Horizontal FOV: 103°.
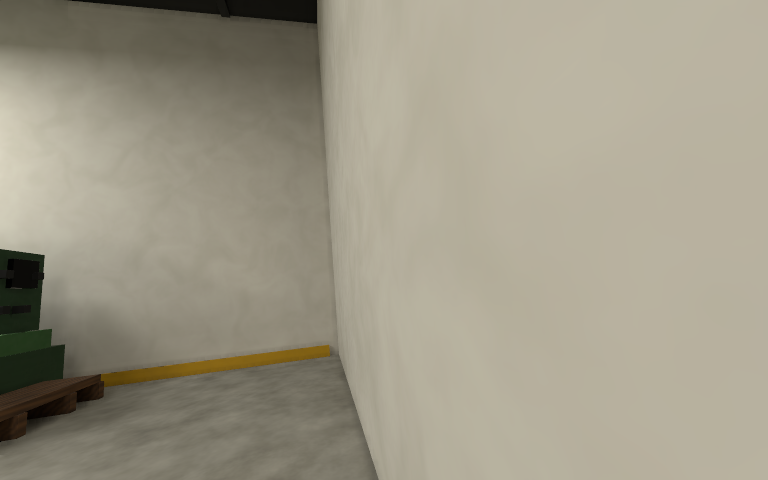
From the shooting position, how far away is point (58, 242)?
3042 millimetres

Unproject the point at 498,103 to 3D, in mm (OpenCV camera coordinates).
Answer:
(106, -127, 283)

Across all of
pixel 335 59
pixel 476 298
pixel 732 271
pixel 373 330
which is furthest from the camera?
pixel 335 59

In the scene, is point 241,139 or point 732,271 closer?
point 732,271

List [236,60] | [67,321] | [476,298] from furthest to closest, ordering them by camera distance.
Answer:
[236,60] → [67,321] → [476,298]

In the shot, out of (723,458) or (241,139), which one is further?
(241,139)

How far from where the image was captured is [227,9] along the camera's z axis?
364.3 cm

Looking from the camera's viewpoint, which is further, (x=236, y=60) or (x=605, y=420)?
(x=236, y=60)

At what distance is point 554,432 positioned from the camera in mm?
237

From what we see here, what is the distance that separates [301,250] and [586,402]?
3.475 meters

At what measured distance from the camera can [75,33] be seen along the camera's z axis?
340.5 centimetres

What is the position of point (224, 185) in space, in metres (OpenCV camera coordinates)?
(-1.805, -0.617, 3.456)

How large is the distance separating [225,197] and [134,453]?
2530 millimetres

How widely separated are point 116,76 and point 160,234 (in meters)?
1.885

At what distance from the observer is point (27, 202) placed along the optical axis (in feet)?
9.991

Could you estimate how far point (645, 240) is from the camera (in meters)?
0.164

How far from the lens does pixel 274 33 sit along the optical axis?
3893mm

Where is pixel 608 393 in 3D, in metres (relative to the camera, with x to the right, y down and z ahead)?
(0.140, 0.096, 0.190)

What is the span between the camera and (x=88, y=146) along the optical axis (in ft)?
10.633

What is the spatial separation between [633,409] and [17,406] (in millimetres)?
3044

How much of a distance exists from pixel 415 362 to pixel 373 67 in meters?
0.728

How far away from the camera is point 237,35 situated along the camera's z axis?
378.7 centimetres

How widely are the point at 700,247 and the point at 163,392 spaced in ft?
10.946
